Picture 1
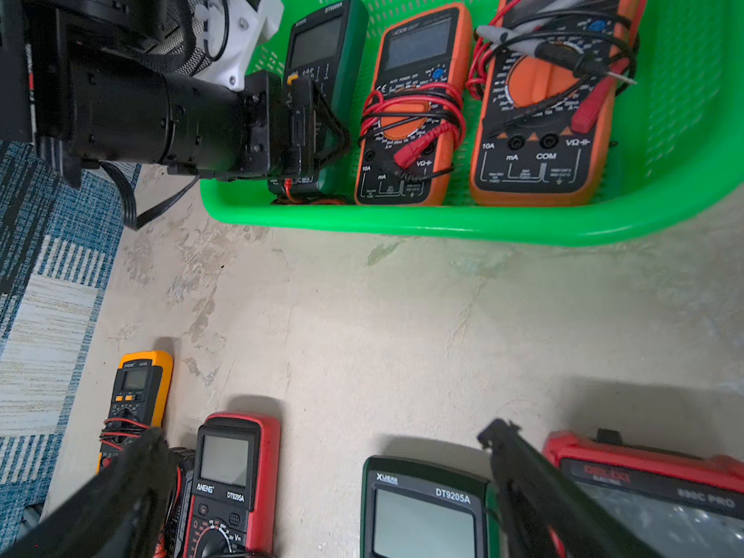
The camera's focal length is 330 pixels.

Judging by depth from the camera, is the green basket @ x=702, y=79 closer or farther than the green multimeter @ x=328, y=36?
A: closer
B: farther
A
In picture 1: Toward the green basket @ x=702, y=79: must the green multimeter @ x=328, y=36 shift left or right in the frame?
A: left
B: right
B
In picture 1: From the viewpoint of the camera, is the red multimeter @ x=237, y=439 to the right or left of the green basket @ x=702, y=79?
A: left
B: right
A
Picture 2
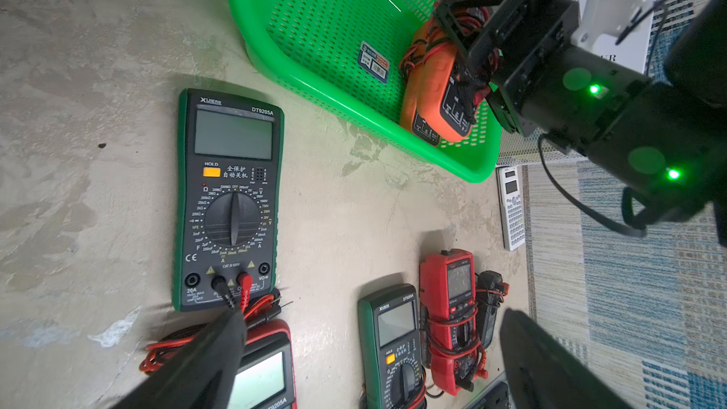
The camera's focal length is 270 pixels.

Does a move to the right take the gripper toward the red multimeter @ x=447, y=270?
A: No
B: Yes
B
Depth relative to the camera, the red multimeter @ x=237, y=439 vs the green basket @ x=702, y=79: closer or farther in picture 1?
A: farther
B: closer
A
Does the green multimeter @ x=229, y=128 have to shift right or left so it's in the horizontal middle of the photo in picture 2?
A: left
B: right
B
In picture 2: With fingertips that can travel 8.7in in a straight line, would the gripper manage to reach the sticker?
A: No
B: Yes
A
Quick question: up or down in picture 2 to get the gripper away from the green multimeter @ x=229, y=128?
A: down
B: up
A
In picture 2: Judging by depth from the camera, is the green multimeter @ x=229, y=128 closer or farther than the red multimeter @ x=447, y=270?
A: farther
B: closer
B
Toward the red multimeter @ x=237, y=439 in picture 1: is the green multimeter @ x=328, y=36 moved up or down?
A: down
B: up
A
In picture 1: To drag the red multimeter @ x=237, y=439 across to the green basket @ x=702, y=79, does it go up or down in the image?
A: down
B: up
B
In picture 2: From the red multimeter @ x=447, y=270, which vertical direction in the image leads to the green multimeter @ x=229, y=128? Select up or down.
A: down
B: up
B
